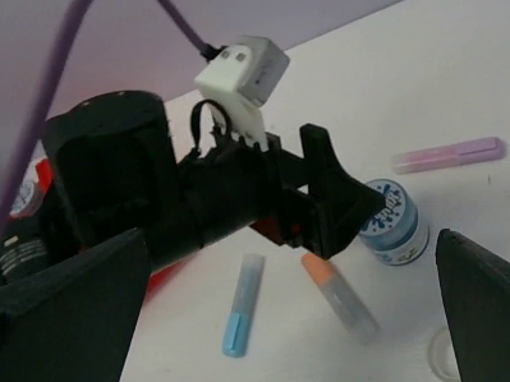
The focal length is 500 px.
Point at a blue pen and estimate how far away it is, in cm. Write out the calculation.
Position in the image: (235, 343)
Edges: (232, 355), (254, 254)
Apparent size = √((254 - 232)² + (355 - 254)²) = 103 px
True size ≈ 11.8 cm
Depth = focal length × true size / apparent size = 500 × 11.8 / 103 = 57.3 cm
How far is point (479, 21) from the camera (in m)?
0.627
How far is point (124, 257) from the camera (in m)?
0.131
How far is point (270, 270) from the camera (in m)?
0.582
